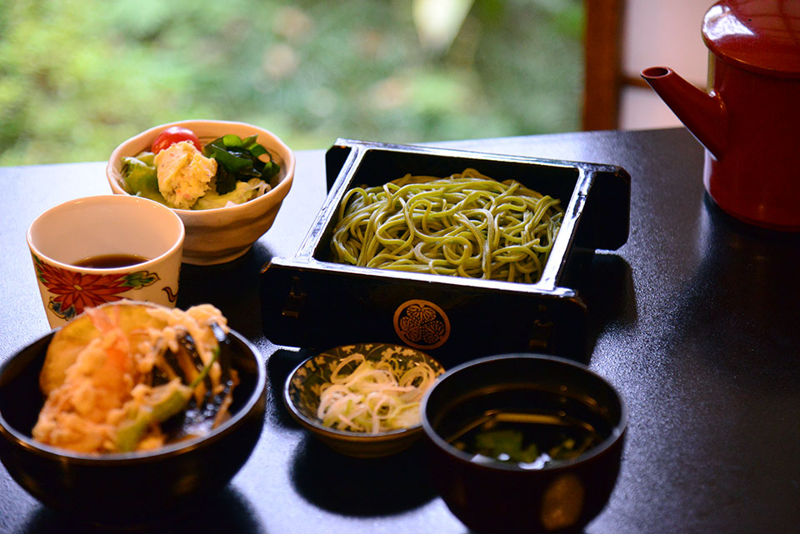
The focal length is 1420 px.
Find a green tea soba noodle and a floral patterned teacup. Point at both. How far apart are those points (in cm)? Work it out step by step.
Green tea soba noodle: at (449, 227), depth ≈ 81.3 cm
Floral patterned teacup: at (106, 253), depth ≈ 78.9 cm
Offset in the image plane ≈ 19.2 cm
Depth offset = 81.3 − 78.9 = 2.4 cm
Distance = √(offset in the image plane² + depth offset²) = √(19.2² + 2.4²) = 19.3 cm
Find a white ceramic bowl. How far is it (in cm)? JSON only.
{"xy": [217, 222], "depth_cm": 81.6}
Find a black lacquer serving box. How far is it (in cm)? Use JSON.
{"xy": [446, 299], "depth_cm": 73.3}
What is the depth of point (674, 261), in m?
0.859
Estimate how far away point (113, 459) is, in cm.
61.4
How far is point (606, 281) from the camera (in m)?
0.840
